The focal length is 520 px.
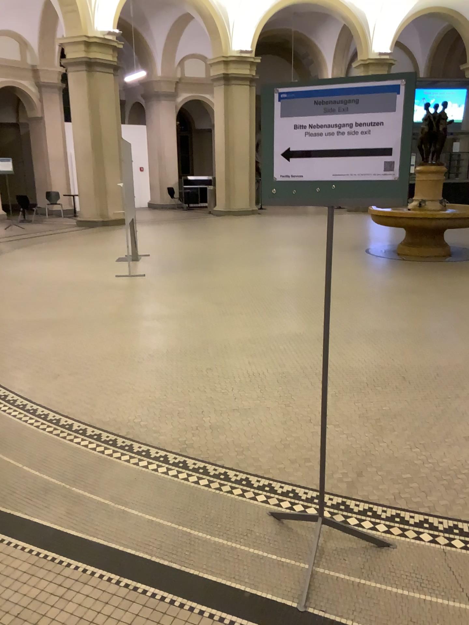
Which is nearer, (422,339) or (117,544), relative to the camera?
(117,544)

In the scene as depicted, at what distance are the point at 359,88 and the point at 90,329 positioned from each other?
153 inches

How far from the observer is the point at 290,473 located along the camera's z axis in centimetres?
270

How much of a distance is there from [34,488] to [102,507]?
41 centimetres

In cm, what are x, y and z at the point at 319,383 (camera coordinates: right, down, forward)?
(40, 36, 239)

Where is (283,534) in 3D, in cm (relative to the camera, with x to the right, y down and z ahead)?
(21, 98, 223)

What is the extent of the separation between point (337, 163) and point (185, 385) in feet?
7.84

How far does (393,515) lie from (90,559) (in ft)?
4.34

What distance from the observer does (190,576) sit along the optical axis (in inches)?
79.1

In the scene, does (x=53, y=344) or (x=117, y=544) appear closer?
(x=117, y=544)

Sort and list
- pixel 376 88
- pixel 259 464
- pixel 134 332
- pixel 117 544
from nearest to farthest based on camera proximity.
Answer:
pixel 376 88 < pixel 117 544 < pixel 259 464 < pixel 134 332

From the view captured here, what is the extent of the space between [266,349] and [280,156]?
280 cm

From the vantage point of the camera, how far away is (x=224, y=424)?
10.5 ft

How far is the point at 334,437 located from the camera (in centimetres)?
303

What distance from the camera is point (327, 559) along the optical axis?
2.10 meters

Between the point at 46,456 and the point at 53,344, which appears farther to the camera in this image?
the point at 53,344

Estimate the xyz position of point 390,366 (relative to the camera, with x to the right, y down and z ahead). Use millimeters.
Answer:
(1239, 477, 4090)

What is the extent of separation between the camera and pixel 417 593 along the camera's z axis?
1.93m

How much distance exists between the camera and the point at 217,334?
15.7ft

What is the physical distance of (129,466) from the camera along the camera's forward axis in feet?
9.09

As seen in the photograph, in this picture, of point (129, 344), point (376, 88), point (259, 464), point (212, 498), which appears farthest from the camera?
point (129, 344)

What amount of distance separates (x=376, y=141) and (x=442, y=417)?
219 cm

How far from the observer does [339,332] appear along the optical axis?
4871 millimetres
